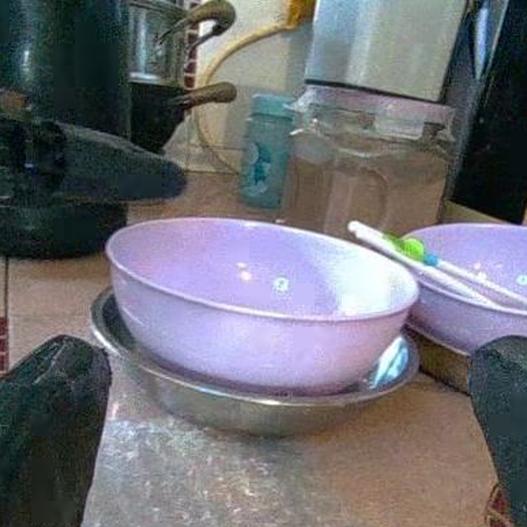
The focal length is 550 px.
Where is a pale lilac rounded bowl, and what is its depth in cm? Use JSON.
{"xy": [263, 332], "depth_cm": 20.3}
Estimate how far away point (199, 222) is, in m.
0.305
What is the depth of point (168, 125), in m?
0.612
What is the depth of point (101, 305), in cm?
24.7
